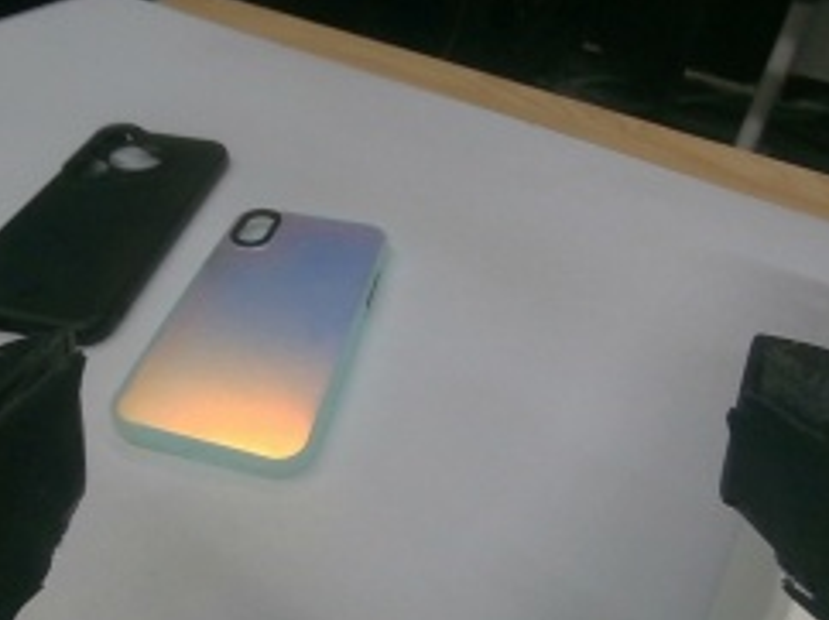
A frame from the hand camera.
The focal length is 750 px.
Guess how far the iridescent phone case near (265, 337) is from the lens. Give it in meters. ~0.292 m
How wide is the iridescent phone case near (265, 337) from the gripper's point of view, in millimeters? ~75 mm
